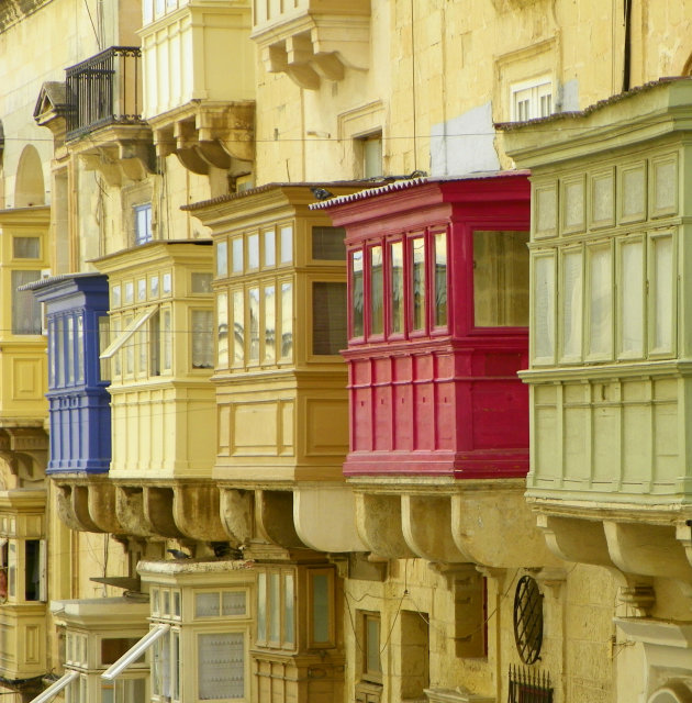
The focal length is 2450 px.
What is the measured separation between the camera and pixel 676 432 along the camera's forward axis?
16078 mm

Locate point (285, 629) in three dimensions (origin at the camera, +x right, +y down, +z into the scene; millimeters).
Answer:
(-633, 2893, 25500)

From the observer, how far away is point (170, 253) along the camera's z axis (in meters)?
26.8

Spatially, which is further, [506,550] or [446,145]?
[446,145]

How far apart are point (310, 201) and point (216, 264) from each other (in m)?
2.20

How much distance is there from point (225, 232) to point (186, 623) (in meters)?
4.36

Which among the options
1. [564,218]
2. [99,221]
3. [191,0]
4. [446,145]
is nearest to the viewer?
[564,218]

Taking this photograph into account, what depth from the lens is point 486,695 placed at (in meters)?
22.5

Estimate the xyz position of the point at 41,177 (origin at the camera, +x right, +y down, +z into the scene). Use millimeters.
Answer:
(-4886, -2791, 39344)

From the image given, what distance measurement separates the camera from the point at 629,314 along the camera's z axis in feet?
54.9

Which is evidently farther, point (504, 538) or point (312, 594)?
point (312, 594)

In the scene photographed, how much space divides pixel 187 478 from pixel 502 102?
624 centimetres

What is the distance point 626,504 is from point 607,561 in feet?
4.66

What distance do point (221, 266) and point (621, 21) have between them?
6466 mm

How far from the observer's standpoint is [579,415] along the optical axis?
687 inches

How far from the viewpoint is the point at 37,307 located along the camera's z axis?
1387 inches

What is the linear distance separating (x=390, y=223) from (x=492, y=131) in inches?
78.4

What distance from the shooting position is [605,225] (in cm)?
1714

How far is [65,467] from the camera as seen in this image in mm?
30281

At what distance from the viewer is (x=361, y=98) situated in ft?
84.4

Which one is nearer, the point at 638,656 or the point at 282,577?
the point at 638,656

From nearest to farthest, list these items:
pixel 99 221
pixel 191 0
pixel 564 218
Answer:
pixel 564 218
pixel 191 0
pixel 99 221

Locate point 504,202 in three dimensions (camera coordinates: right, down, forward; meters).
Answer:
(1.29, -1.21, 19.94)
